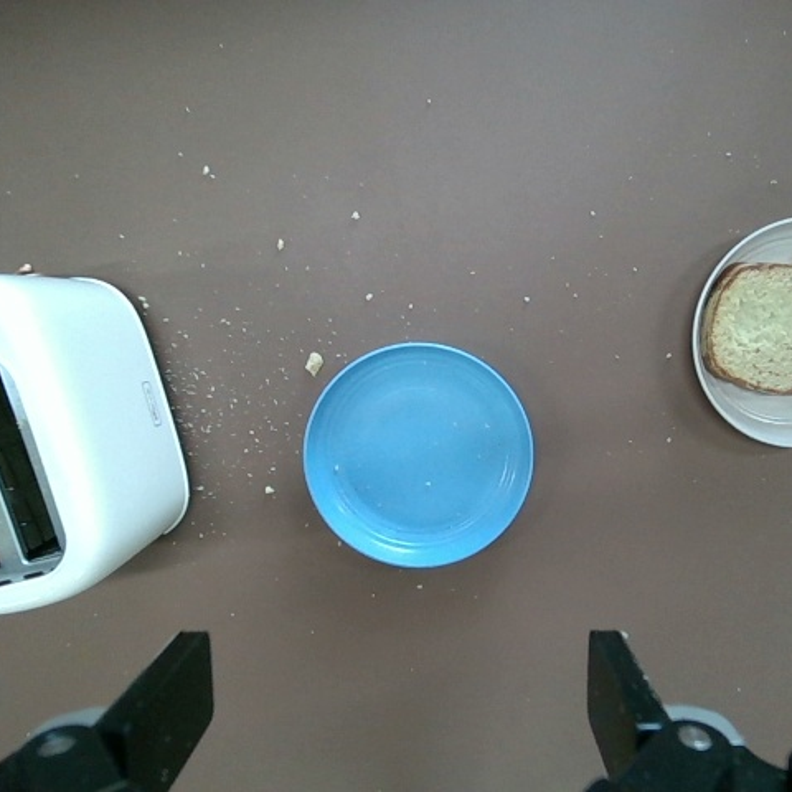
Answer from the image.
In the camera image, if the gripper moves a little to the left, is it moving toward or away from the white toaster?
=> toward
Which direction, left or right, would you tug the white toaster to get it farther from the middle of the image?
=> left
